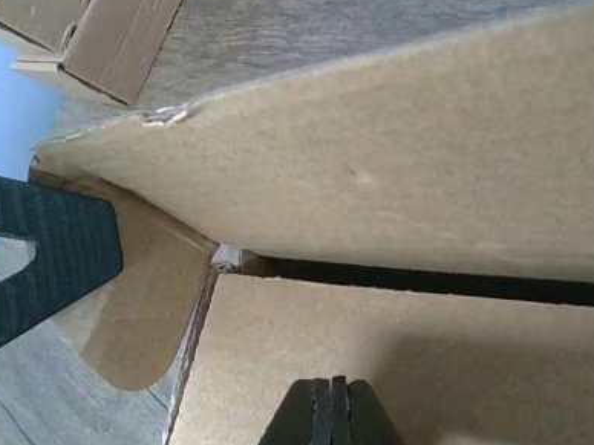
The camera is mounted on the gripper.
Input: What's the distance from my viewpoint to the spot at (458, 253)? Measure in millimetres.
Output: 91 mm
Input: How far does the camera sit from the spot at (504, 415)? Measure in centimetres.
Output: 8.0 cm
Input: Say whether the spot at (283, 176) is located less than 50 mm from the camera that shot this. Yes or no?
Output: no
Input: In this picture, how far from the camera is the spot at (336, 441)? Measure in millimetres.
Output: 75 mm
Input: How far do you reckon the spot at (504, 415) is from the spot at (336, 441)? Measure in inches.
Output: 0.9 in
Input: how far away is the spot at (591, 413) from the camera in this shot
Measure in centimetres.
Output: 7.3 cm
